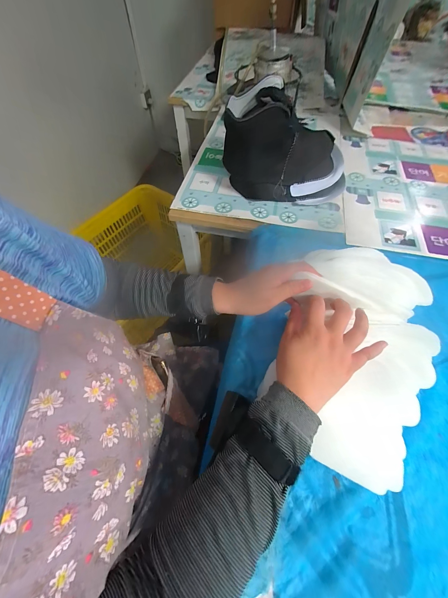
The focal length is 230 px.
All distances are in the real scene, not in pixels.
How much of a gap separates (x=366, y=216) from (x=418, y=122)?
0.584 metres

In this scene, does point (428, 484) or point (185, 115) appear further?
point (185, 115)

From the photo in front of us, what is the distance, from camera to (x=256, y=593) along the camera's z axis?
0.801 ft

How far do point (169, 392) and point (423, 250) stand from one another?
22.88 inches

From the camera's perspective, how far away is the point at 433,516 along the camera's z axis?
0.275 metres

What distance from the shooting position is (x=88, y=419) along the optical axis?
0.209m

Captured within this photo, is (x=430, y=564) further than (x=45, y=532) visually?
Yes

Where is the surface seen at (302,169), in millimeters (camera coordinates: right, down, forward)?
(190, -311, 563)

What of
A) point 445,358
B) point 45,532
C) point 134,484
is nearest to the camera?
point 45,532

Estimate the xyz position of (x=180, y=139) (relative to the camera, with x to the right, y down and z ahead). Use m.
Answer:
(-0.200, -0.733, 1.079)

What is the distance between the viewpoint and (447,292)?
43.3cm

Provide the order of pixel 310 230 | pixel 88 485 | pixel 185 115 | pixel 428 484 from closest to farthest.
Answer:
pixel 88 485, pixel 428 484, pixel 310 230, pixel 185 115

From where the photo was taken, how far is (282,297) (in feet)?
1.052

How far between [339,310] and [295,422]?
143 mm

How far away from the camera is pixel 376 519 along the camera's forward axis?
27.3 cm

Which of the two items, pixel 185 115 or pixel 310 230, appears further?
pixel 185 115

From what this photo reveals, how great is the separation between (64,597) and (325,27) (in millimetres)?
1753

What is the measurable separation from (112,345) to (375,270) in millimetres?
449

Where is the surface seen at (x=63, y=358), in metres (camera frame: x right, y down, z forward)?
(-0.140, 0.052, 0.204)

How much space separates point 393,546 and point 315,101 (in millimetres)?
1219

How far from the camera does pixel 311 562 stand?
25.4 centimetres

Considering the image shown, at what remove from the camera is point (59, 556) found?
16.7 cm

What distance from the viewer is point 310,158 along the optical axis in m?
0.550
